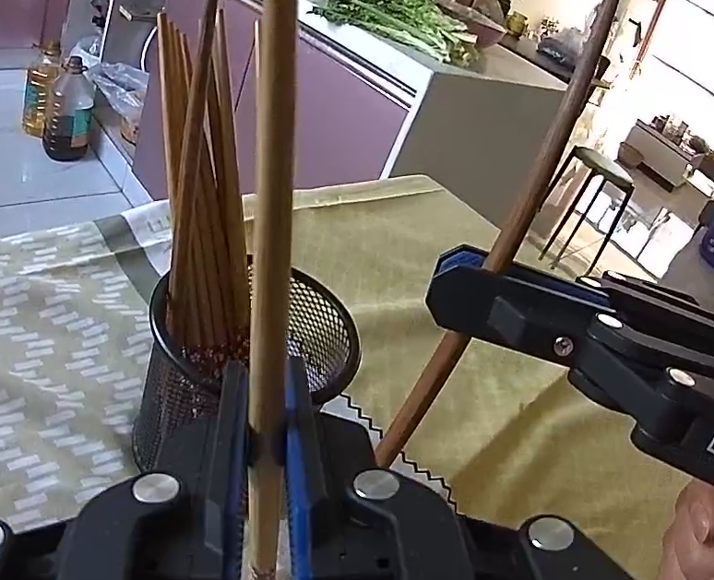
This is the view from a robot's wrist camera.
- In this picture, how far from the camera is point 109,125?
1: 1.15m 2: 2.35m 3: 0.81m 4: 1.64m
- 4
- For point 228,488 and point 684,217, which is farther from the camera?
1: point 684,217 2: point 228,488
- 1
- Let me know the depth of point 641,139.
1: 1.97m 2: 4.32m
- 2
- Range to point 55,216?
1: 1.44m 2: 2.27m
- 1
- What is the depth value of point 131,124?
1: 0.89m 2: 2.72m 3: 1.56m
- 3
